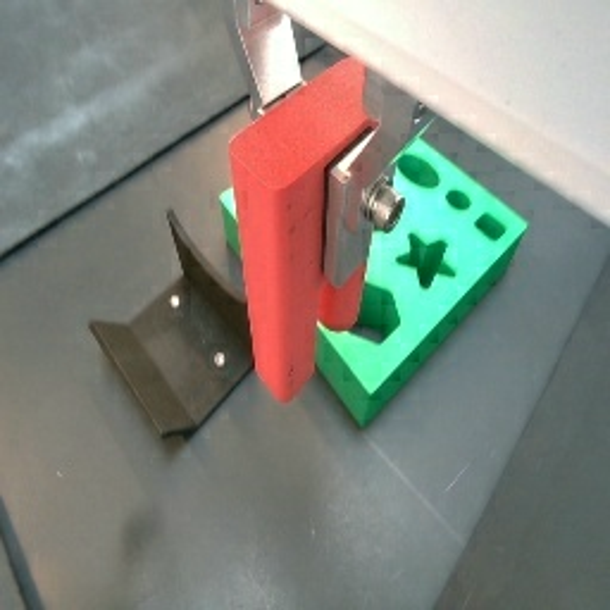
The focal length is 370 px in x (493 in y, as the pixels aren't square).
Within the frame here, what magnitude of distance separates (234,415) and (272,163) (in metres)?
0.259

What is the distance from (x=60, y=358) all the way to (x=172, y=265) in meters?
0.132

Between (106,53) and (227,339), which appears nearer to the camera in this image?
(227,339)

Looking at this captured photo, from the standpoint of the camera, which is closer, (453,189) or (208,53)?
(453,189)

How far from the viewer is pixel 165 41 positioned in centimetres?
51.7

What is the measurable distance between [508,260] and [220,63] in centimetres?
44.9

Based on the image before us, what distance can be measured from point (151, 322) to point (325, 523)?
22.4cm

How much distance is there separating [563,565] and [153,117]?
557 mm

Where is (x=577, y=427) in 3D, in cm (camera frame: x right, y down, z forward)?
(22.0, 7.2, 28.9)

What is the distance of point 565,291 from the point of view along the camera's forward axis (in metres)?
0.399

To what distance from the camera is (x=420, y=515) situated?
297 mm

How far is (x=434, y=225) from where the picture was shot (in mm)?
378

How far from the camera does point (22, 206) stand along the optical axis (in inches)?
17.24

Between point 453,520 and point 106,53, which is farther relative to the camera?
point 106,53

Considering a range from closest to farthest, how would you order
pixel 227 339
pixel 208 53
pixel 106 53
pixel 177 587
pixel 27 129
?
1. pixel 177 587
2. pixel 227 339
3. pixel 27 129
4. pixel 106 53
5. pixel 208 53

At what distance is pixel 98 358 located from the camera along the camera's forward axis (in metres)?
0.368

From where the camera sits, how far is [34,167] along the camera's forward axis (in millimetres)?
444

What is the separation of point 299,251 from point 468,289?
0.873 ft

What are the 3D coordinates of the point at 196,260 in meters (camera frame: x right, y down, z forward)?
(-0.096, -0.031, 0.353)

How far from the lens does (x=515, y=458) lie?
304mm

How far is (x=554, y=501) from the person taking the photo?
10.27 inches

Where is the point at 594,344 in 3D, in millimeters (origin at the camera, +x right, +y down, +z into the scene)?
(272, 27, 337)

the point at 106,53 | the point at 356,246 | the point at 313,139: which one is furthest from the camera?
the point at 106,53
